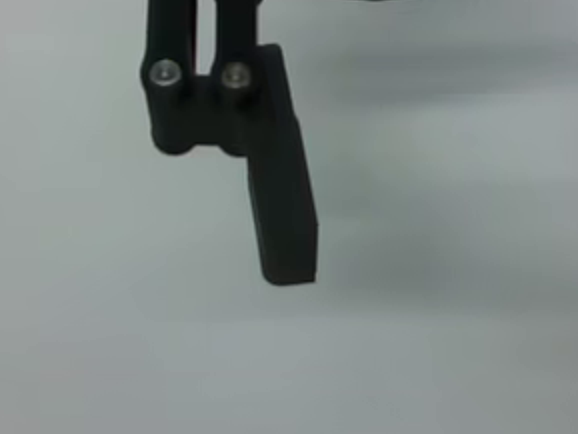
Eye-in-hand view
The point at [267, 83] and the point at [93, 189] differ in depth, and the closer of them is the point at [267, 83].
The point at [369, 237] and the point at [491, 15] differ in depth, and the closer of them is the point at [369, 237].
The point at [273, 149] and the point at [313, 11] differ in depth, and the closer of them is the point at [273, 149].
